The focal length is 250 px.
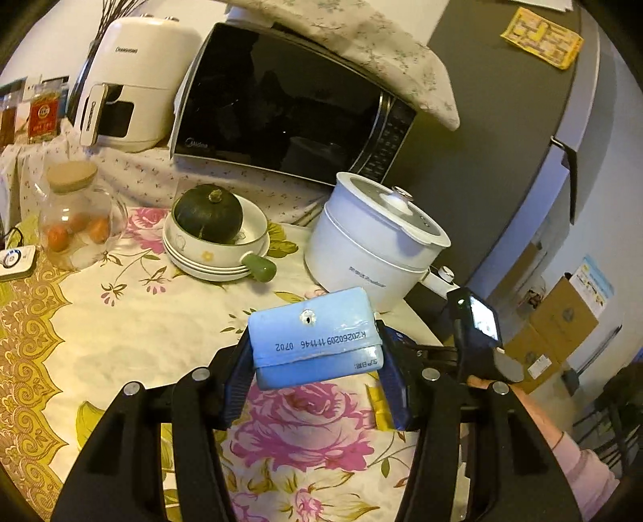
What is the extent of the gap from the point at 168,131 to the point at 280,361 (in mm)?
551

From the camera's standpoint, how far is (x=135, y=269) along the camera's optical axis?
11.27 inches

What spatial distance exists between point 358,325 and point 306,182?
18.84 inches

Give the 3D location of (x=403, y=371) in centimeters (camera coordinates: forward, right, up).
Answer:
(7.9, 3.1, -3.8)

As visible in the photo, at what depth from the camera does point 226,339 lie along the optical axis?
0.916 feet

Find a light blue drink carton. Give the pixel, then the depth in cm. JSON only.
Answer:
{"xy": [314, 341], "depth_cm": 10.2}

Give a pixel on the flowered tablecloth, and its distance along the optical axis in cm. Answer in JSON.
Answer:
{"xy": [140, 321], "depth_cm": 23.7}

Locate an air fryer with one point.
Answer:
(133, 84)

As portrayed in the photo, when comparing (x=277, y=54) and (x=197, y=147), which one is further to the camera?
(x=197, y=147)

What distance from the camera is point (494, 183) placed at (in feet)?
1.480

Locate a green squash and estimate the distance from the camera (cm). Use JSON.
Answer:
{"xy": [209, 217], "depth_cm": 30.1}

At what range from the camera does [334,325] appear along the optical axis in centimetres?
10.4

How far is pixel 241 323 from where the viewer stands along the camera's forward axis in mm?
308

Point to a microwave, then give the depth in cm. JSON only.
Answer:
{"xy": [289, 108], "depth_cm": 36.4}

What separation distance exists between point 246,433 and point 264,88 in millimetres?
475

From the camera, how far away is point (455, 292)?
256mm

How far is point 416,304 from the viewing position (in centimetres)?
63.5

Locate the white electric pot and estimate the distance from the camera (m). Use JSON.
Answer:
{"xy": [373, 249], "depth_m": 0.354}

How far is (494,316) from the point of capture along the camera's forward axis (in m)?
0.245

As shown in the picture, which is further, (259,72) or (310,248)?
(310,248)

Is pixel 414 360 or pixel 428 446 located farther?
pixel 414 360

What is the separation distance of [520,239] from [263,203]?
57.6 centimetres

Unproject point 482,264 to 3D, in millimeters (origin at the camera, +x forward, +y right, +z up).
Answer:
(482, 386, 3)
